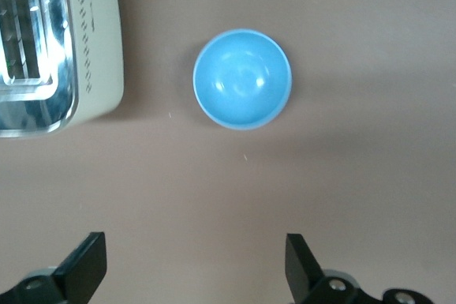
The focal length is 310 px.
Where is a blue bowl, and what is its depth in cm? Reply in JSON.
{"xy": [242, 69], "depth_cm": 45.5}
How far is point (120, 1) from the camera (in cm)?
45.6
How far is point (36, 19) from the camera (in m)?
0.301
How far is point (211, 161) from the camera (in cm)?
50.6
